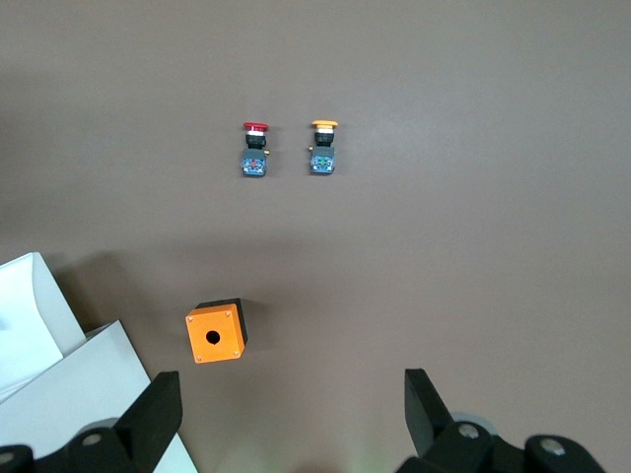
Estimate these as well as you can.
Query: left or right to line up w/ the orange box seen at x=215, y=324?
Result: left
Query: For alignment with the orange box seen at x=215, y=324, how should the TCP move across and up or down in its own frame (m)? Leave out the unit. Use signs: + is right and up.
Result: [-0.140, -0.118]
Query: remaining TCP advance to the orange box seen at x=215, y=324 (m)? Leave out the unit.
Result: 0.401
